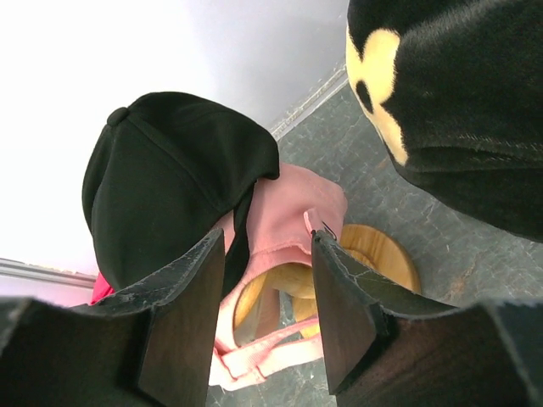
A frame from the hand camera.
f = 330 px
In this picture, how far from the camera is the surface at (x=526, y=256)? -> Approximately 28.1 cm.
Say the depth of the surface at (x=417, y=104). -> Approximately 19.4 cm.
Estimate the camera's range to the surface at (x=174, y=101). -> The depth is 23.3 cm.
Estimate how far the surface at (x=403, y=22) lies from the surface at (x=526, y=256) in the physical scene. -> Approximately 22.6 cm.
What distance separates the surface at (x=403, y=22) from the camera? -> It's about 18.9 cm away.
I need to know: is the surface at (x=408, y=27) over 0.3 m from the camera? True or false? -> False
